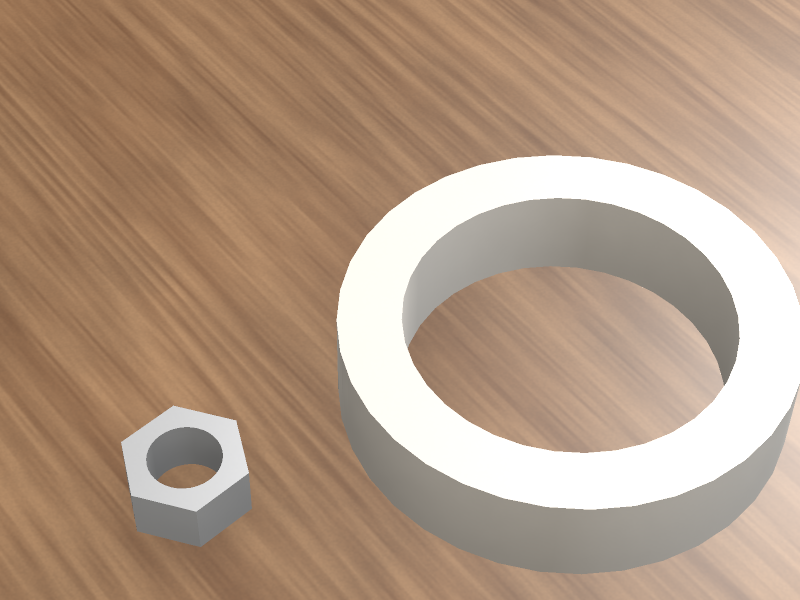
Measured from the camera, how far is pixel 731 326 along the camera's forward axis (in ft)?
1.43

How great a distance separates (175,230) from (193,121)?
40 millimetres

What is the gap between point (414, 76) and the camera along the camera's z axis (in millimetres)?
517

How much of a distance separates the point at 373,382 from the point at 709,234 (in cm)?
9.1

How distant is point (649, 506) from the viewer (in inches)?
15.54

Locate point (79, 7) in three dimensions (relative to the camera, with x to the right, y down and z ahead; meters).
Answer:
(-0.090, -0.083, 0.535)

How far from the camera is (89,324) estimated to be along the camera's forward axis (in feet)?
1.50

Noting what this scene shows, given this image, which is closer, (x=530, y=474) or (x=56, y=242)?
(x=530, y=474)

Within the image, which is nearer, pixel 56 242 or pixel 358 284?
pixel 358 284

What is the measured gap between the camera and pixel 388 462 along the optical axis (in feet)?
1.35

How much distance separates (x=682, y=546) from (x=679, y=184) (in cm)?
9.3

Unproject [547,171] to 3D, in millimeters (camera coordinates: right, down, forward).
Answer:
(36, -31, 458)

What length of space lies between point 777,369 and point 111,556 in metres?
0.15

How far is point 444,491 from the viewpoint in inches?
15.84

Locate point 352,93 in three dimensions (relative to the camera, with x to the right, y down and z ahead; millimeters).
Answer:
(-13, -56, 512)

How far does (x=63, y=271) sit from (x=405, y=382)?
0.337ft

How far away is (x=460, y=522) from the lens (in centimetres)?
40.7

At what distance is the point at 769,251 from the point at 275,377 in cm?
11.9

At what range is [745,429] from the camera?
40.6 cm

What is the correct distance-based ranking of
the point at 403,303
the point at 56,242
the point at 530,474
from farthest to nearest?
the point at 56,242, the point at 403,303, the point at 530,474

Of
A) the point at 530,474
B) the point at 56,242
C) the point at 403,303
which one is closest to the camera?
the point at 530,474

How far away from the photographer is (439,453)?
0.40m
